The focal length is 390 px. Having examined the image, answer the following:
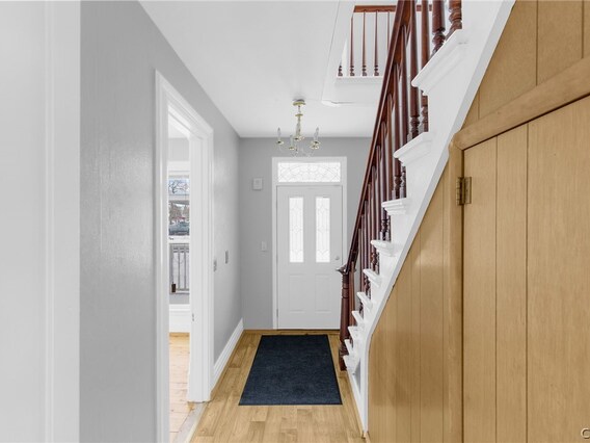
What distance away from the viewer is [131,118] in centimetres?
173

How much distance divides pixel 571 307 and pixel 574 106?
1.15 feet

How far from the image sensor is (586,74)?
0.64m

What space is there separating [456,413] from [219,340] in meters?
2.72

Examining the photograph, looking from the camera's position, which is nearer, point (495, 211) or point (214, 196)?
point (495, 211)

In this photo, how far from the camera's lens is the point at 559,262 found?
0.73 metres

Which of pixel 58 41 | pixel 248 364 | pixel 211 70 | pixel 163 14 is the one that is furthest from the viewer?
pixel 248 364

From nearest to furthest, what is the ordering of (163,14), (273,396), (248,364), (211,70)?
1. (163,14)
2. (211,70)
3. (273,396)
4. (248,364)

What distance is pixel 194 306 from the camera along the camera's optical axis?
3.06 m

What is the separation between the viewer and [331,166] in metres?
4.93

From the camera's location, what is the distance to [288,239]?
4.93 m

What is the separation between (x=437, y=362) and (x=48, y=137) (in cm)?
140

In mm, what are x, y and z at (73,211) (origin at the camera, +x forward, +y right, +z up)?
(1171, -665, 30)

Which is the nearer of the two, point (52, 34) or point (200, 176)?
point (52, 34)

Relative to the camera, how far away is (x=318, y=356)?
160 inches

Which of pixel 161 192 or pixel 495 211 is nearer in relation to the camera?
pixel 495 211

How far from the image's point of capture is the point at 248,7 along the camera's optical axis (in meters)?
1.88

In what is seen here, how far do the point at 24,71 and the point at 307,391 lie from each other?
2966 millimetres

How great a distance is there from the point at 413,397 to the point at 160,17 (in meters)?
2.11

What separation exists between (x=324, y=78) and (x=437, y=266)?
73.8 inches

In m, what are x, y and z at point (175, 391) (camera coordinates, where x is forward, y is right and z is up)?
(3.26, -1.00, -1.41)

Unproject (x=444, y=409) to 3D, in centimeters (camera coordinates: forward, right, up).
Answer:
(129, 49, -61)

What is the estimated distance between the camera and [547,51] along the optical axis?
775mm
